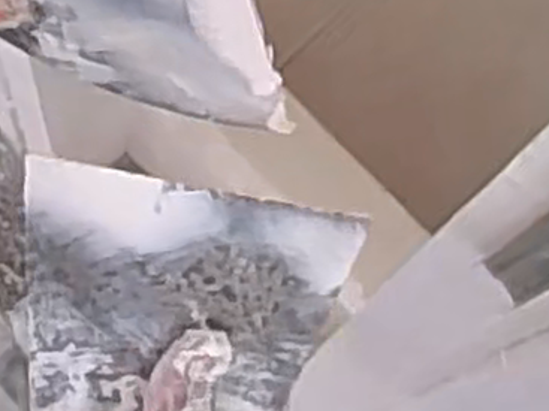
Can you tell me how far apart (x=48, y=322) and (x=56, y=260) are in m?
0.022

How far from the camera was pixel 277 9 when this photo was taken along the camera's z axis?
242.7 cm

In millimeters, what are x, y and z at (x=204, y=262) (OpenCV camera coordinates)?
(-22, 18, 356)

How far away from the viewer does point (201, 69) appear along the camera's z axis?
0.346 meters

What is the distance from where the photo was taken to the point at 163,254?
0.353 metres

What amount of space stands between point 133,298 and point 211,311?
0.082 ft

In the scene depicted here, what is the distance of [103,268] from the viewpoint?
0.354 metres

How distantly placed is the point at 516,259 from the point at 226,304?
1.365ft

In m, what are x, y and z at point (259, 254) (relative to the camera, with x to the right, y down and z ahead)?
(-0.005, 0.015, 0.356)

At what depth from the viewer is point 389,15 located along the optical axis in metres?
2.158

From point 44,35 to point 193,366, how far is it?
114 mm

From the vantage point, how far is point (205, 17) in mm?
315

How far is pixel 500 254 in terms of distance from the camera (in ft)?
2.491

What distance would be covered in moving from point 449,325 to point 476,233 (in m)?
0.236

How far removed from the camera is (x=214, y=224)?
35.1 cm

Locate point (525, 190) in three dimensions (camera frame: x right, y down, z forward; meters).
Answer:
(0.148, -0.009, 0.686)

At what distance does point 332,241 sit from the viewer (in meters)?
0.355

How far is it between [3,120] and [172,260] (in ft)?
6.793
